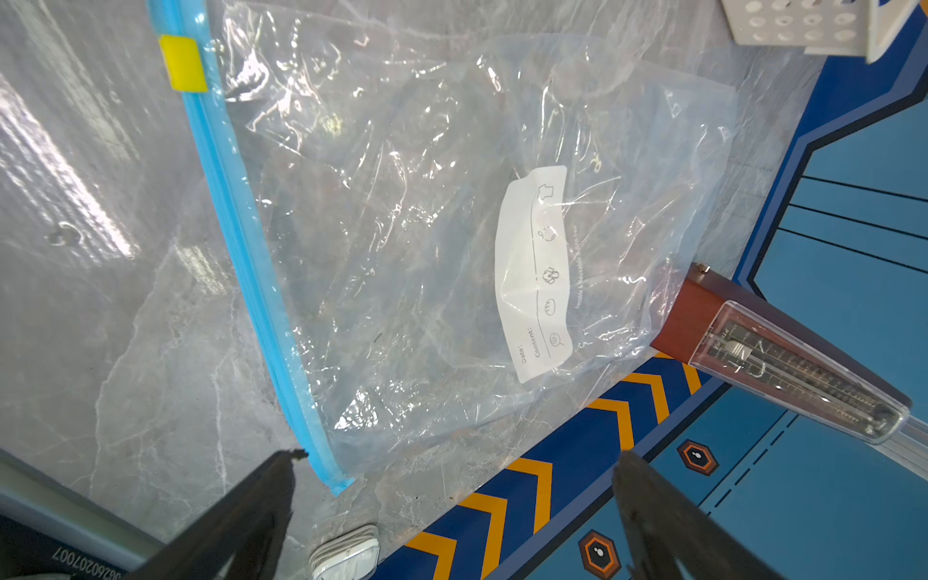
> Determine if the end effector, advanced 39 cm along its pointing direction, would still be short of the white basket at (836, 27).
No
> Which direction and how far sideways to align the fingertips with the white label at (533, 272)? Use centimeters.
right 5.4
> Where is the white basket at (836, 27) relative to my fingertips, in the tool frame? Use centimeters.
right 23.3, then up 13.0, then forward 18.3
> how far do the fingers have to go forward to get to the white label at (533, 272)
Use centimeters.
14.5
